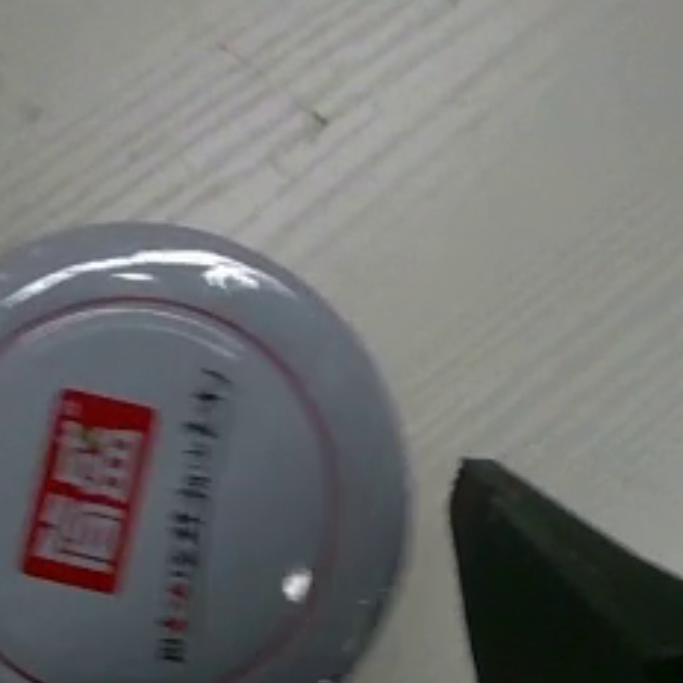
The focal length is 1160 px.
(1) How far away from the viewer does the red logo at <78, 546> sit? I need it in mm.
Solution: The depth is 129 mm.
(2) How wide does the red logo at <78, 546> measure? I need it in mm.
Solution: The red logo at <78, 546>: about 11 mm.
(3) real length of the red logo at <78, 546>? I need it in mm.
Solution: Looks like 21 mm.
